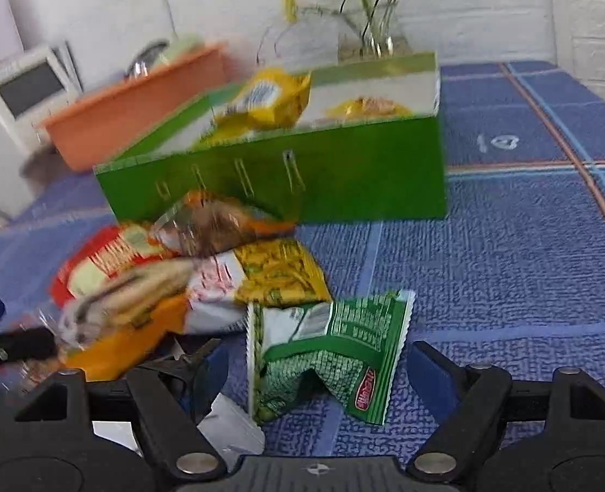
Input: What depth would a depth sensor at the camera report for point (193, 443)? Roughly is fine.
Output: ~6 cm
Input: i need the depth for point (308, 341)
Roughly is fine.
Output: ~15 cm
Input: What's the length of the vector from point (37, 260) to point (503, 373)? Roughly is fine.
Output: ~45 cm
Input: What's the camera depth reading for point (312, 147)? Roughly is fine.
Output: ~24 cm
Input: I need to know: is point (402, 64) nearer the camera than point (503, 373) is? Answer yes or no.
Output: No
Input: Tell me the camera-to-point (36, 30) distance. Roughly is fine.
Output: ~72 cm
